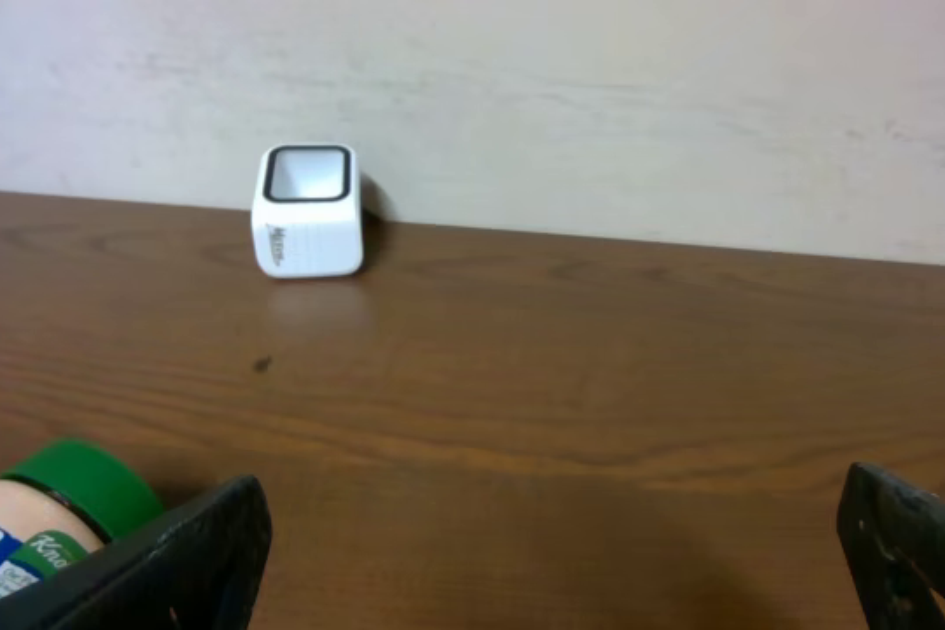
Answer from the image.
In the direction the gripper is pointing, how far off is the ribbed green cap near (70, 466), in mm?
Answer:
Roughly 104 mm.
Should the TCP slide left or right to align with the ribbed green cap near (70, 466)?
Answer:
Left.
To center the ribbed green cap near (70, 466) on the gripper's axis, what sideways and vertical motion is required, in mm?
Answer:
188 mm to the left, then 77 mm down.
